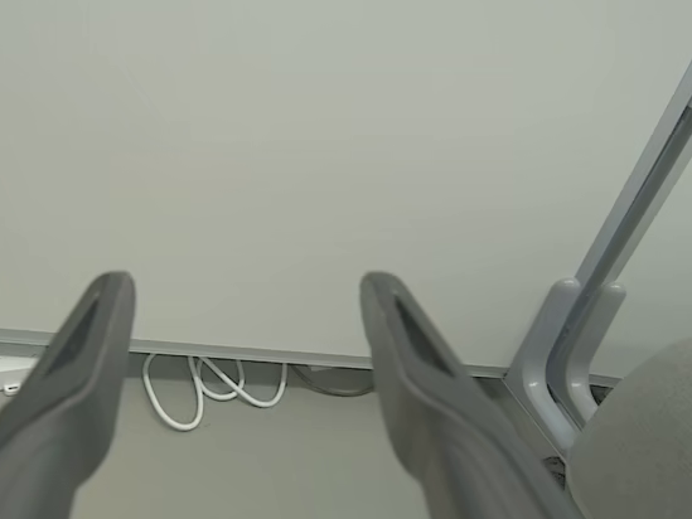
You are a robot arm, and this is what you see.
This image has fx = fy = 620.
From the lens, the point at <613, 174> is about 0.80 m away.
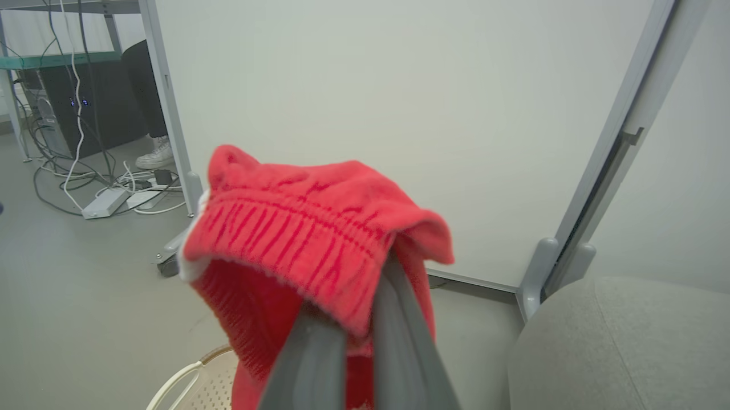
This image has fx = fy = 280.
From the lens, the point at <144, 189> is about 1.13 m away.
